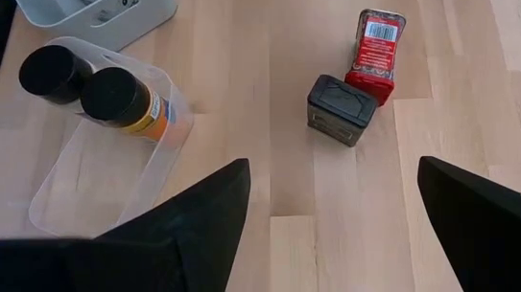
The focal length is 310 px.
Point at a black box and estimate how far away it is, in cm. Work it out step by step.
Location: (342, 106)
Edges: (309, 95), (368, 124)
Apparent span = √((368 − 309)² + (124 − 95)²) = 66 px
Real span ≈ 5.6 cm
Depth = focal length × real span ÷ apparent span = 310 × 5.6 ÷ 66 = 26.3 cm
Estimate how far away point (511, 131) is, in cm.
34.5
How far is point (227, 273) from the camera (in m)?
0.09
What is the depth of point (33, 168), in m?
0.34
